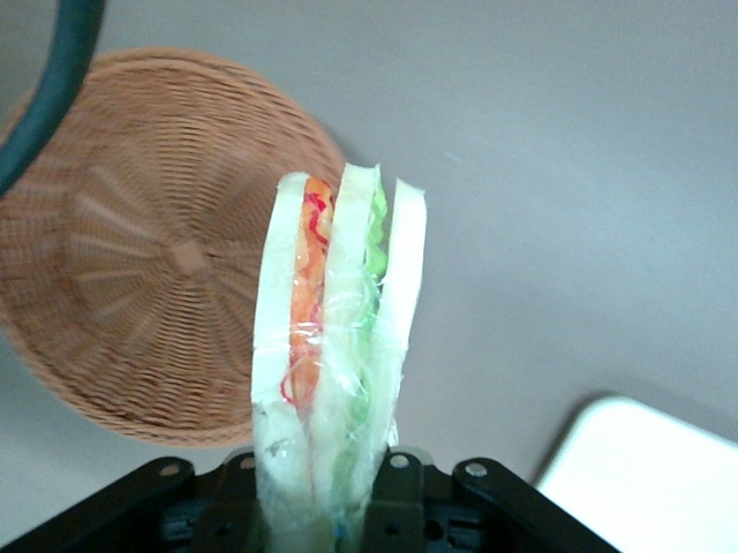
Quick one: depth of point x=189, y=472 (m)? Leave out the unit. 0.113
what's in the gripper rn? a wrapped sandwich
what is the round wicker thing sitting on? The wicker basket is sitting on a plain grey surface.
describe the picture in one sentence A black gripper holds a sandwich in clear wrap over a grey surface, with a round wicker basket on the left, part of a white rounded-corner object at lower right and a curved teal piece at upper left.
